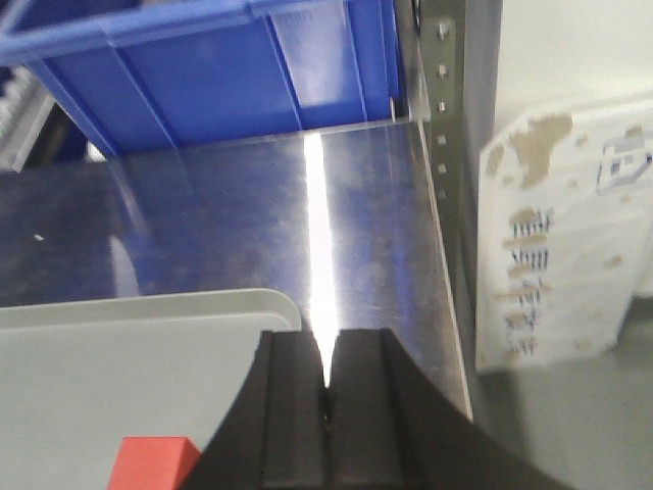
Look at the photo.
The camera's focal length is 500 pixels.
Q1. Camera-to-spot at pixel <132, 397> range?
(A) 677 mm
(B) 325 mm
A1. B

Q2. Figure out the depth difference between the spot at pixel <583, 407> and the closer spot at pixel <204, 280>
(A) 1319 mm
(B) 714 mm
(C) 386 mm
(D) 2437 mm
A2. B

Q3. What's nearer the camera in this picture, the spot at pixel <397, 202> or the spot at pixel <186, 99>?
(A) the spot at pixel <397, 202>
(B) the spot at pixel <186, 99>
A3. A

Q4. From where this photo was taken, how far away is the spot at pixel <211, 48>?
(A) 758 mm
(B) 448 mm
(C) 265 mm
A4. B

